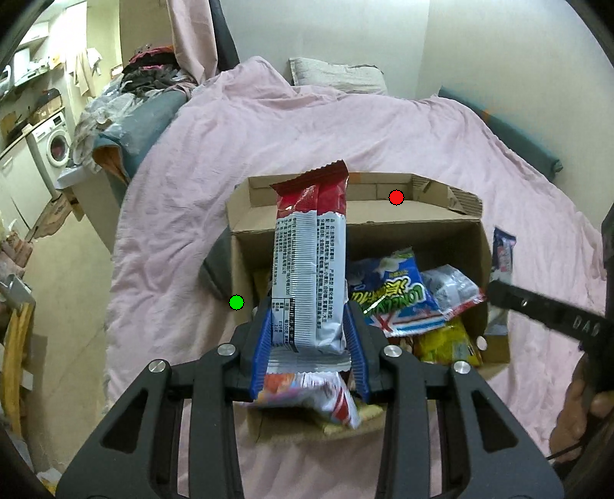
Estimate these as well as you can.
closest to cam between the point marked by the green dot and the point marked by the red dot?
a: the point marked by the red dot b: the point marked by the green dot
b

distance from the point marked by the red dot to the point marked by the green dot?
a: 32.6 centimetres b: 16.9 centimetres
a

